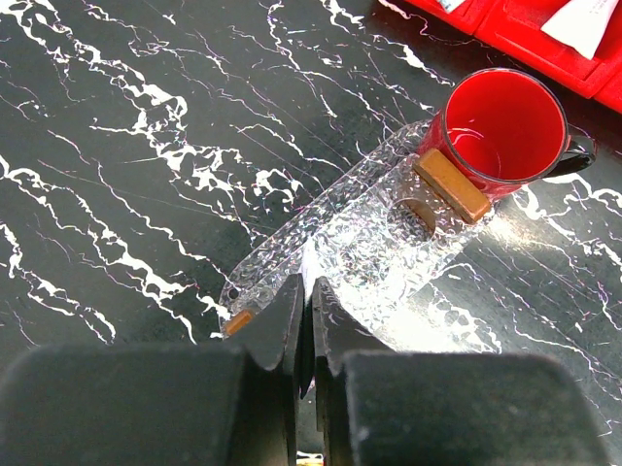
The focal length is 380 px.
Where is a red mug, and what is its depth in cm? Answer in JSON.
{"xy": [500, 126], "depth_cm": 31.6}
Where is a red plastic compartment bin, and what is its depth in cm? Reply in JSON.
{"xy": [512, 23], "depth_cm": 33.2}
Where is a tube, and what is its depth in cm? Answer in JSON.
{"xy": [579, 24], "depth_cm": 32.5}
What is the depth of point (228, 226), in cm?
33.6
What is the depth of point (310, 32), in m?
0.38
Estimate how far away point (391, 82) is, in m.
0.37
